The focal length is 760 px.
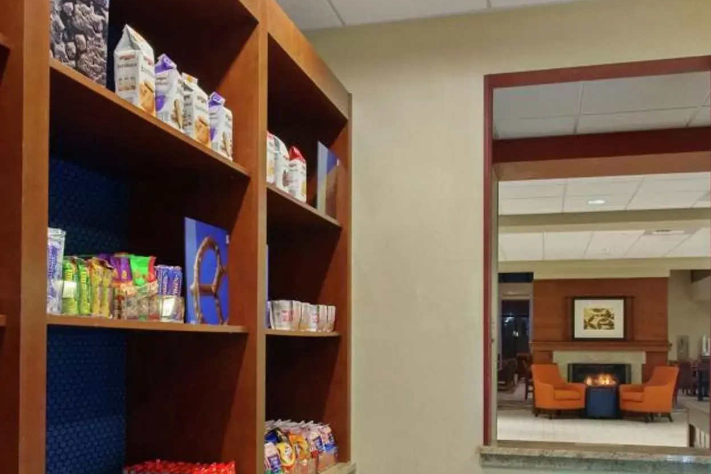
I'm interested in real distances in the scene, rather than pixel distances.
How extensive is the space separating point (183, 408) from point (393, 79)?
6.95ft

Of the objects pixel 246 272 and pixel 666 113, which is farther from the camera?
pixel 666 113

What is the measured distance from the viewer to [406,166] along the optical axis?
13.0ft

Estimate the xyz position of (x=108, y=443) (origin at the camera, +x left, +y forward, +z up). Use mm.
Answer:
(902, 2607, -750)

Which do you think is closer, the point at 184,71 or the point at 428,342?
the point at 184,71

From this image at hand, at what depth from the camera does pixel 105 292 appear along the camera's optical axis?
6.43ft

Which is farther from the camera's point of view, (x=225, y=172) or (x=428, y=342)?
(x=428, y=342)

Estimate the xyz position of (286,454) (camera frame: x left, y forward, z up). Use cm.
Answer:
(29, 299, -90)

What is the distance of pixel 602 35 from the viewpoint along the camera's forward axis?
386 centimetres

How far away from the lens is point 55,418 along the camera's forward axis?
91.8 inches

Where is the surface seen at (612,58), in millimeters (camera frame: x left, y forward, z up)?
(-1186, 3840, 798)

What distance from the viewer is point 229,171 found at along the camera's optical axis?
2.63m

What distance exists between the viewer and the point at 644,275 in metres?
16.2

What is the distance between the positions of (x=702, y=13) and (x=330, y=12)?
170 centimetres

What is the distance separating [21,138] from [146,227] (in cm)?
133

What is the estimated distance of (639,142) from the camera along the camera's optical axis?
236 inches

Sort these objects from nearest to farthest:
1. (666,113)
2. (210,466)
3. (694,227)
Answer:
1. (210,466)
2. (666,113)
3. (694,227)

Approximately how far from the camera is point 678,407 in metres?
14.9

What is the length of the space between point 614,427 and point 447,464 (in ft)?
28.0

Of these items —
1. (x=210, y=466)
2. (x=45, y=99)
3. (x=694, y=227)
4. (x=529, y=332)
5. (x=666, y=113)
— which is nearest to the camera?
(x=45, y=99)

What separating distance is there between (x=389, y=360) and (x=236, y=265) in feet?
4.63

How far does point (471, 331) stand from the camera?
3745 millimetres

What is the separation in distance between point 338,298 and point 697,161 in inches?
177
